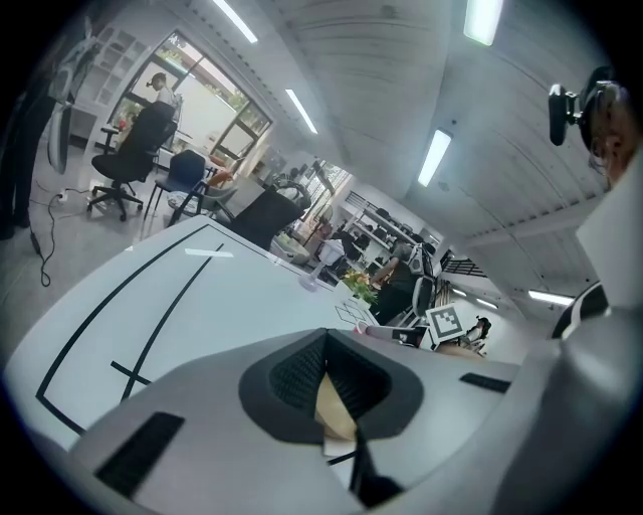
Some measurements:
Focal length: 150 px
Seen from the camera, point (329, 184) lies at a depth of 422.7 centimeters.
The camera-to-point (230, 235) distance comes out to 43.9 centimeters.
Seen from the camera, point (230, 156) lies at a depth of 321.4 centimeters.
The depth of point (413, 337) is 24.4 centimeters.
